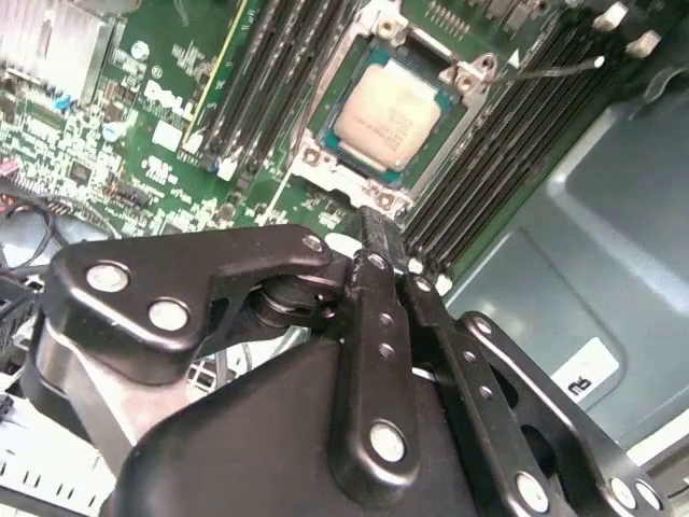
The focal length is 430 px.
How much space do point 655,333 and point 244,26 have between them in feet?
0.650

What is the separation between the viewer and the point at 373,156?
22.4cm

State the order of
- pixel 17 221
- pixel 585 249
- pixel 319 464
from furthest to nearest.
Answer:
pixel 17 221 > pixel 585 249 > pixel 319 464

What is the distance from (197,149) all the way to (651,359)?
8.19 inches

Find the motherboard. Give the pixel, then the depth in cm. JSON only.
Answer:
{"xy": [130, 139], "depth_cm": 23.2}

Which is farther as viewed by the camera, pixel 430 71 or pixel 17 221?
pixel 17 221

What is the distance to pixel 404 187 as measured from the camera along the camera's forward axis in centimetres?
23.8

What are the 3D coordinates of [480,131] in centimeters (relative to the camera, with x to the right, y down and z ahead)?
(7.2, -6.5, 22.2)

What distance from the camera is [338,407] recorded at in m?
0.068

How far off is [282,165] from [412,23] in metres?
0.097

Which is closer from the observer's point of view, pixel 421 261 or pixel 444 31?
pixel 444 31

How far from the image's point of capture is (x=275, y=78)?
0.696 feet

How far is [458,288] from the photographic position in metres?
0.262

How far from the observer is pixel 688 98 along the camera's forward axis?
0.177 meters

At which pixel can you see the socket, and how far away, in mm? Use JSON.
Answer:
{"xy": [309, 154], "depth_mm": 228}

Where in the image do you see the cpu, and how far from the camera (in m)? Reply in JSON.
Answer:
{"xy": [390, 117], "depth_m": 0.214}

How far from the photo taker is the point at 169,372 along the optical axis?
0.066 meters

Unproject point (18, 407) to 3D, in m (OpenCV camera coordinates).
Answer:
(-0.168, 0.078, 0.218)

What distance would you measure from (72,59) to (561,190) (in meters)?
0.255

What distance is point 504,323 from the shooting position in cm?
20.8
